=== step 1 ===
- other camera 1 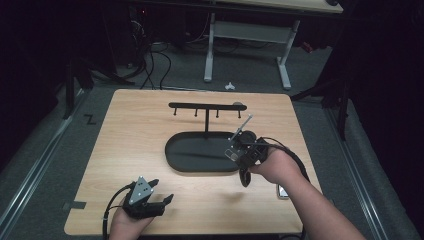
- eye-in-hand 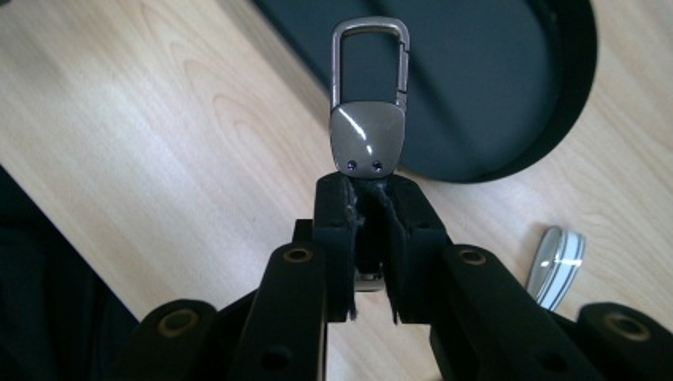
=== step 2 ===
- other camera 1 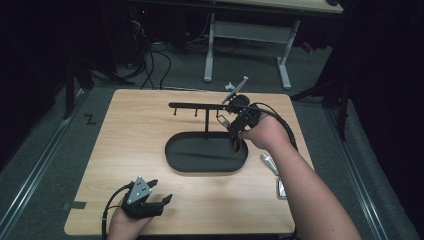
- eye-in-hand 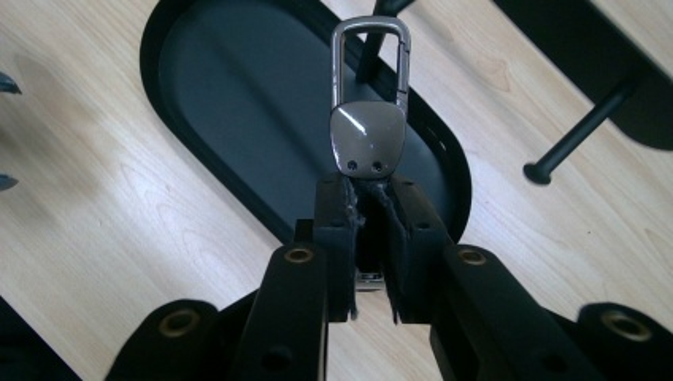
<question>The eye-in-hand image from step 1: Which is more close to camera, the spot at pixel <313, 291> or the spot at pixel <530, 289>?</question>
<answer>spot at pixel <313, 291></answer>
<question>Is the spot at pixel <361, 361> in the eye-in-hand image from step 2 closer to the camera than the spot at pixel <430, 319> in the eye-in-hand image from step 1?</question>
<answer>nope</answer>
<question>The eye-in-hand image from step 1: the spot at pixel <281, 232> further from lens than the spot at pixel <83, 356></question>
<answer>nope</answer>
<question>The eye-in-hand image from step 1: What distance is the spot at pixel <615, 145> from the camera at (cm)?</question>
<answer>23.5</answer>
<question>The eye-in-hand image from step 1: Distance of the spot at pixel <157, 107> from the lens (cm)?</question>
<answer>22.6</answer>
